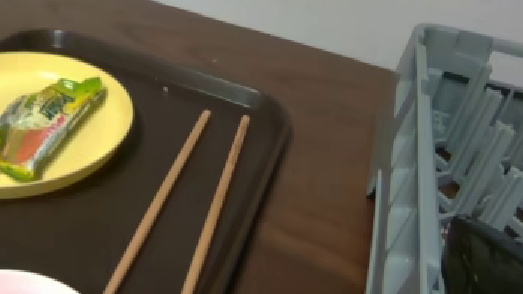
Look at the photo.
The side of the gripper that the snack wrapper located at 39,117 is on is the left.
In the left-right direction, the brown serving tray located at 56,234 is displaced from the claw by 8.7 cm left.
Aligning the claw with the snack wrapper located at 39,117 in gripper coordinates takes 12.5 cm left and 11.5 cm down.
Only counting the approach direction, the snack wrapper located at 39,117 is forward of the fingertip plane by 27.0 cm.
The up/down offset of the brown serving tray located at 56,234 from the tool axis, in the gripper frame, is 14.2 cm down.
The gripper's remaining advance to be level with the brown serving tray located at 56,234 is 16.6 cm.
